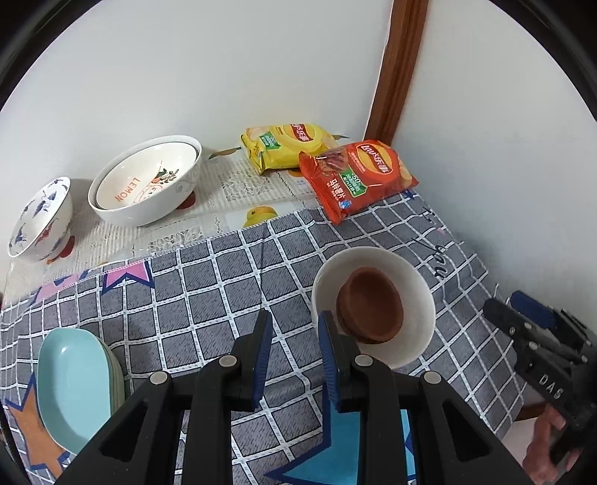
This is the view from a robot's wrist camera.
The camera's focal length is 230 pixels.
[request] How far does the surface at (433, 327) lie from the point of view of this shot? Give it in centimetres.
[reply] 17.7 centimetres
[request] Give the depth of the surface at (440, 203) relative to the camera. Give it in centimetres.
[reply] 46.0 centimetres
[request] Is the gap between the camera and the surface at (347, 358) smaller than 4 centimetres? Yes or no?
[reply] no
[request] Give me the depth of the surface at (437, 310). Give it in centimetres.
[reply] 25.0 centimetres
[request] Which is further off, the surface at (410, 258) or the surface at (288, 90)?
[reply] the surface at (288, 90)
